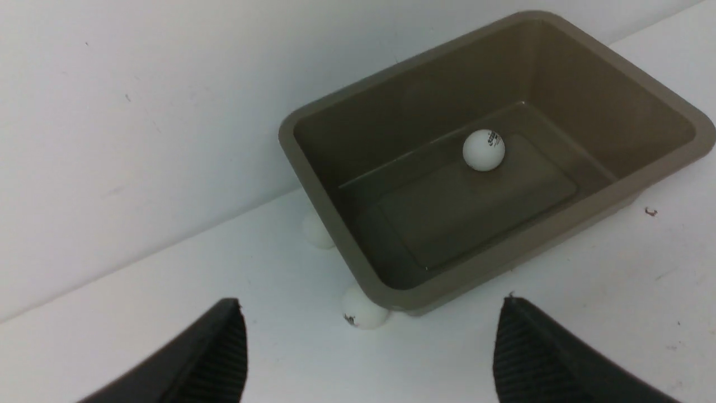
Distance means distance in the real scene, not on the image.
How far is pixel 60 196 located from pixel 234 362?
0.392 m

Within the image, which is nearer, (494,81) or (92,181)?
(92,181)

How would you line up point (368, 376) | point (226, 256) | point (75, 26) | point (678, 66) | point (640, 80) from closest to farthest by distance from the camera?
point (75, 26) < point (368, 376) < point (640, 80) < point (226, 256) < point (678, 66)

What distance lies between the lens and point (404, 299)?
34.0cm

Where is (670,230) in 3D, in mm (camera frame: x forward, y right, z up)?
(448, 273, -21)

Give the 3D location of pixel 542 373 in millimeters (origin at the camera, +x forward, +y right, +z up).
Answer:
(93, 34, -30)

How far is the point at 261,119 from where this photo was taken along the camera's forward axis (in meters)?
0.466

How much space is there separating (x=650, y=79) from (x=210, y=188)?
41.1 centimetres

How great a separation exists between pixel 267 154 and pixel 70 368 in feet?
0.843

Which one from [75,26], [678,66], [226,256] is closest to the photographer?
[75,26]

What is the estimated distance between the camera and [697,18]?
0.620 m

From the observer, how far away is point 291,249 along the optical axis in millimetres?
491

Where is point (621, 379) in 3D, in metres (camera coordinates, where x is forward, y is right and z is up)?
(0.081, 0.042, -0.027)

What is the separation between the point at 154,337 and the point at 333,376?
168mm

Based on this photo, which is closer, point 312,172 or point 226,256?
point 312,172

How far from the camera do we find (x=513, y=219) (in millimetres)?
475

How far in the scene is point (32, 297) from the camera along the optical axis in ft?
1.583

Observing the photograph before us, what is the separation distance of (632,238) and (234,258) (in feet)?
1.203

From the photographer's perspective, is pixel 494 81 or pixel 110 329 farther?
pixel 494 81

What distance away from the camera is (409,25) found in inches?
18.49

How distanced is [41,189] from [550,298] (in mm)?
429

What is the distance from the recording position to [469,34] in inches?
19.85

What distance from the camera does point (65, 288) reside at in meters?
0.494
